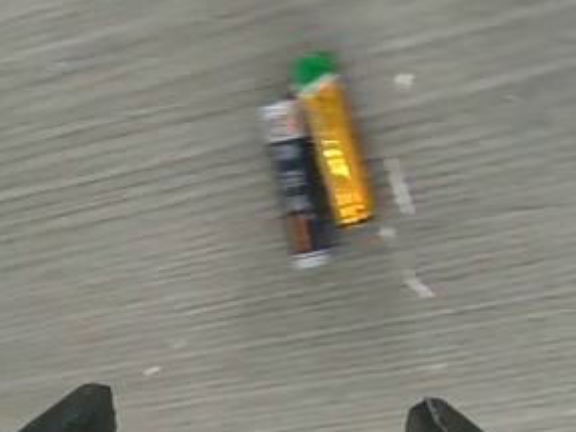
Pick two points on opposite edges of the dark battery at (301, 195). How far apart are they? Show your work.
Actual span ≈ 4.1 cm
Opposite edges: (279, 103), (318, 263)
Span in pixels = sqrt((318 - 279)^2 + (263 - 103)^2) = 165 px
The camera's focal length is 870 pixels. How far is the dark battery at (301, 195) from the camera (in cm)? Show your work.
Distance = focal length * actual span / span in pixels = 870 * 4.1 / 165 = 21.6 cm
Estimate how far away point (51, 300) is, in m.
0.248
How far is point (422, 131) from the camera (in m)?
0.216
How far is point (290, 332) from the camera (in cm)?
23.4
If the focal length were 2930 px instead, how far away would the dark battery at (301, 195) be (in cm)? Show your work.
Distance = focal length * actual span / span in pixels = 2930 * 4.1 / 165 = 72.8 cm
